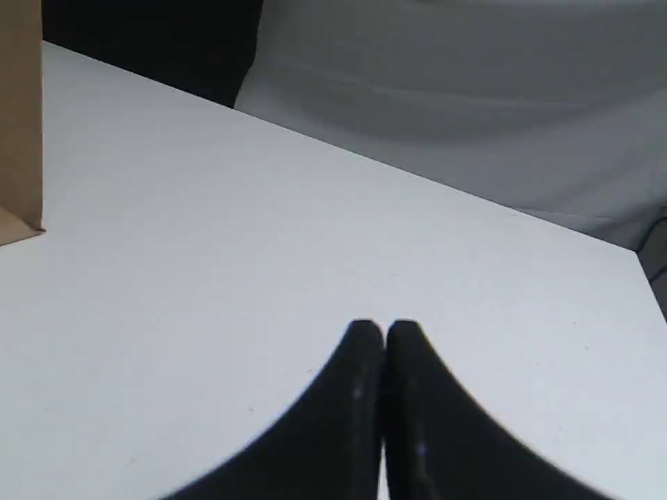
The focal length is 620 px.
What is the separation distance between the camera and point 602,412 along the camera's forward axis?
16.11 inches

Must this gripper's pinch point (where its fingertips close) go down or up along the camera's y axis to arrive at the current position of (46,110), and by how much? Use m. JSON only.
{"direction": "up", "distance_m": 0.145}

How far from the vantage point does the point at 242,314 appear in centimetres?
41.4

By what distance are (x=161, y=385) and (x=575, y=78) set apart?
0.679 meters

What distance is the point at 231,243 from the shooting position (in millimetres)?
480

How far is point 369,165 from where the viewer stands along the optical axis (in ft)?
2.285

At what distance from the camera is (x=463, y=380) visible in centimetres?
39.7

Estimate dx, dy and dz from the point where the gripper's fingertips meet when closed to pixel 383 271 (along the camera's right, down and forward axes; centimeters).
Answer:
(3.1, -0.6, 39.0)

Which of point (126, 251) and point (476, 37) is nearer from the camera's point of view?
point (126, 251)

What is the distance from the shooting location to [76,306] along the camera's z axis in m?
0.375

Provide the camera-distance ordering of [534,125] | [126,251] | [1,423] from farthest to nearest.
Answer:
[534,125] → [126,251] → [1,423]

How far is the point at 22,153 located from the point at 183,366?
6.26 inches

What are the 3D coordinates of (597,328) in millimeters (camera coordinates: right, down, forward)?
(214, 64, 495)

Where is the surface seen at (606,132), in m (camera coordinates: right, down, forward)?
(0.386, -0.165, 0.853)

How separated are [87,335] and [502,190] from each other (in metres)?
0.682

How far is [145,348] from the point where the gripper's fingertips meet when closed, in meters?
0.272

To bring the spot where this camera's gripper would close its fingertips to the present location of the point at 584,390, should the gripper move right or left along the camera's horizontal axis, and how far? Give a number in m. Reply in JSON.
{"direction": "right", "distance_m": 0.164}

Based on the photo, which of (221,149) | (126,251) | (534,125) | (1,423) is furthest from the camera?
(534,125)

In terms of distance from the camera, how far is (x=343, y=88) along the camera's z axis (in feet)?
2.654

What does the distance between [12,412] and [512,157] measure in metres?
0.727

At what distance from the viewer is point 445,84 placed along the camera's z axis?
798mm

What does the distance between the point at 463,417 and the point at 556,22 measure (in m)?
0.774

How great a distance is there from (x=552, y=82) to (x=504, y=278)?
390 millimetres

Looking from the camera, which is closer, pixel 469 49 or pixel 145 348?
pixel 145 348

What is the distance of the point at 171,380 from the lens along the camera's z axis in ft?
1.149

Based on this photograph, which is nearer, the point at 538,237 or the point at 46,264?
the point at 46,264

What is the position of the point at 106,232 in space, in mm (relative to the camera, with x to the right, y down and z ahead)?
(-156, -12, 443)
